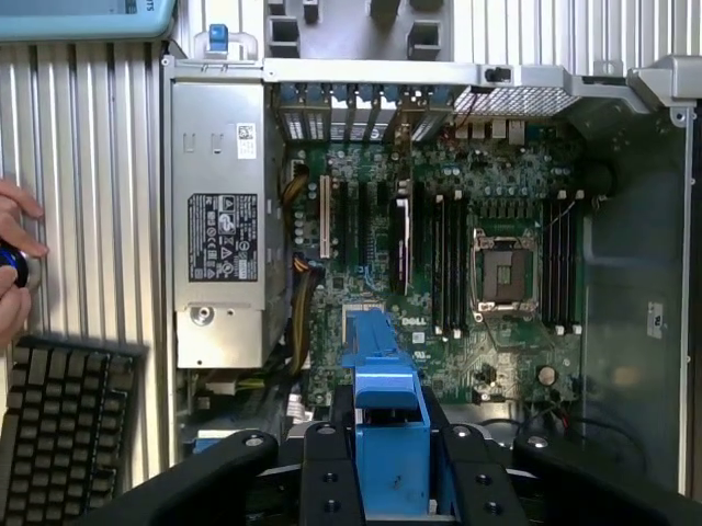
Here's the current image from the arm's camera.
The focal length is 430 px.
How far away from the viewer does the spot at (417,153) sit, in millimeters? 469 mm or so.
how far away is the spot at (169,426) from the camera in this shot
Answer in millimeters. Close to 314 mm.
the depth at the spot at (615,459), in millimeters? About 430 mm.
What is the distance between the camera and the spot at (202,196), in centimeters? Estimated at 31.3 cm.
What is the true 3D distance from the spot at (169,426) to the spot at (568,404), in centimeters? Around 42.2 cm.
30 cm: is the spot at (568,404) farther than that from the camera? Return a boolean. true
